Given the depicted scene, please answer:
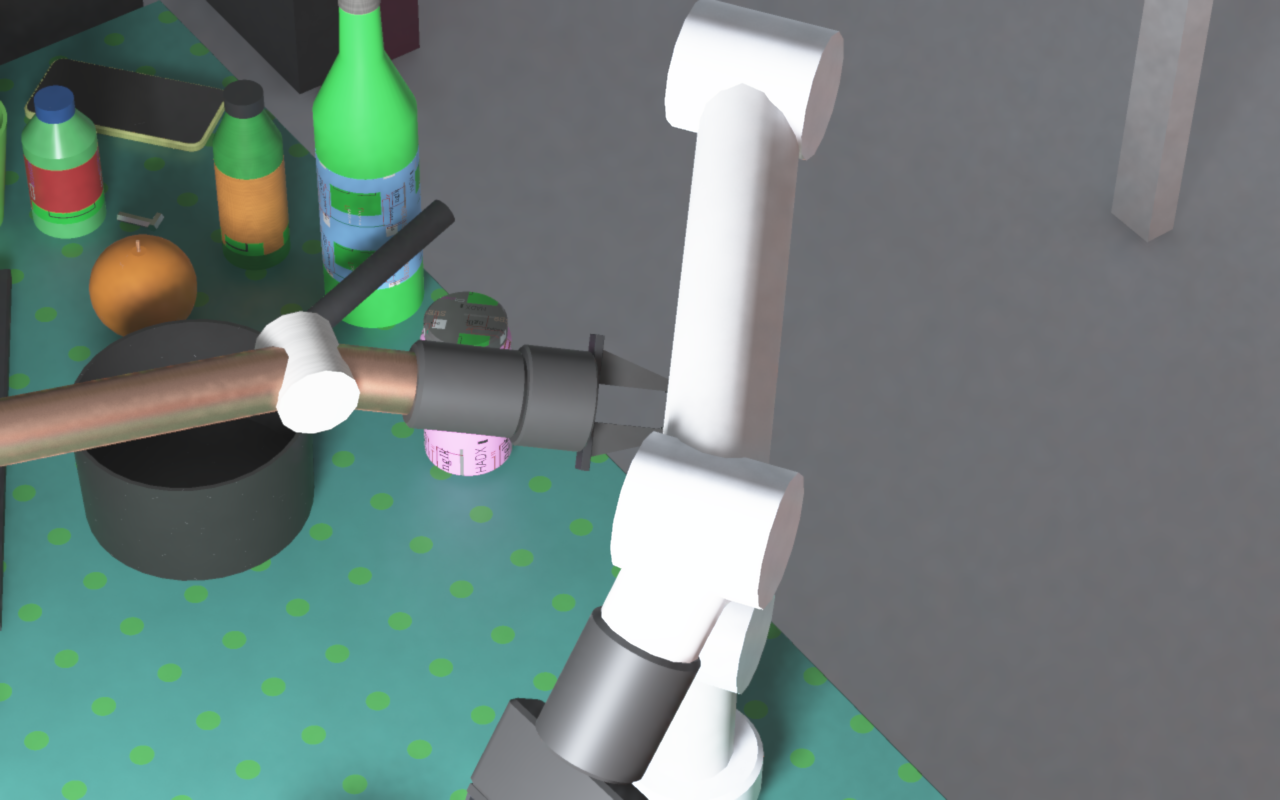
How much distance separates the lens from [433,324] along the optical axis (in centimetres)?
235.1

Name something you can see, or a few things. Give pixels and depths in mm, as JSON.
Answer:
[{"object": "pot", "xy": [217, 452], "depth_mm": 2438}, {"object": "bottle", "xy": [250, 181], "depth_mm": 2516}]

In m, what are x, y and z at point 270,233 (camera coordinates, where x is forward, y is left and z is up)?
(2.559, 0.283, 0.127)

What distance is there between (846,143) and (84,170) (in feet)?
5.509

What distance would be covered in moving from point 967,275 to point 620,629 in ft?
7.361

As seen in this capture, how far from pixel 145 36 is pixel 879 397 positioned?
125.3cm

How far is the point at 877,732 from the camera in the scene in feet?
7.446

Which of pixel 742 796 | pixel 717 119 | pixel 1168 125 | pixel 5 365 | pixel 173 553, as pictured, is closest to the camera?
pixel 717 119

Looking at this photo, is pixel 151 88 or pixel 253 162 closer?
pixel 253 162

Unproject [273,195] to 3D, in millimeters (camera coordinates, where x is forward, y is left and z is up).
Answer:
(2536, 278, 155)

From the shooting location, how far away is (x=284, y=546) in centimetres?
237.7

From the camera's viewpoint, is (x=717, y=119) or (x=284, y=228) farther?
(x=284, y=228)

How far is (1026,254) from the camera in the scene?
395.8 centimetres

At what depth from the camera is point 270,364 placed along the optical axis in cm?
217.0

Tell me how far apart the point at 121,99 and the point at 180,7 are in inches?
62.11

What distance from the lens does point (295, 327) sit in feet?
7.195

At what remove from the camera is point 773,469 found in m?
1.727

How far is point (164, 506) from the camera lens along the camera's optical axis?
7.541ft
